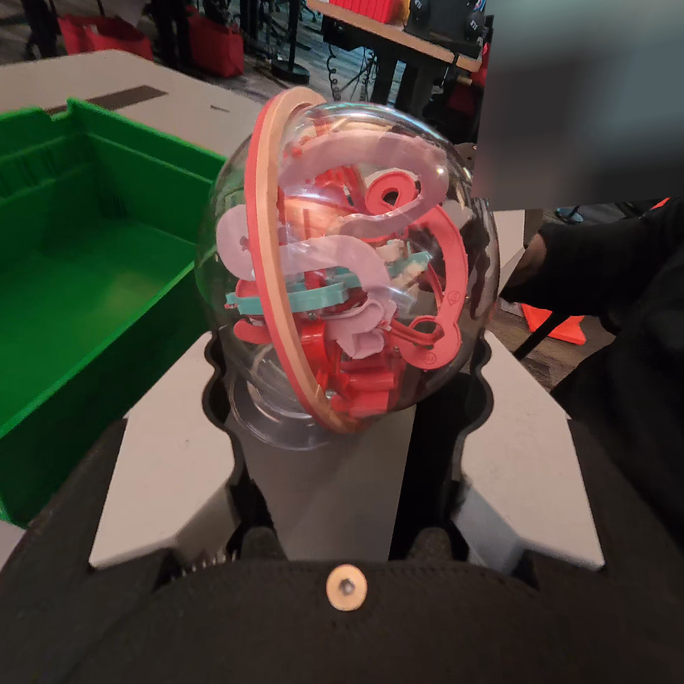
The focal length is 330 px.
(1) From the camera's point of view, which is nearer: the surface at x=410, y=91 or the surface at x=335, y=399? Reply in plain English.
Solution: The surface at x=335, y=399, by the look of it.
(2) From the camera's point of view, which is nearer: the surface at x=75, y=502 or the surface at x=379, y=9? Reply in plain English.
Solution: The surface at x=75, y=502, by the look of it.
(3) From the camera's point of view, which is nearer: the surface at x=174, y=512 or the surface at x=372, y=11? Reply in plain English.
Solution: The surface at x=174, y=512, by the look of it.
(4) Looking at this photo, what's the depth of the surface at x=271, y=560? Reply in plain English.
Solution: Roughly 5.3 cm.
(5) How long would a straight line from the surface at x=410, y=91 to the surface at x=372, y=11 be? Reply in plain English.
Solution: Around 82.7 cm.
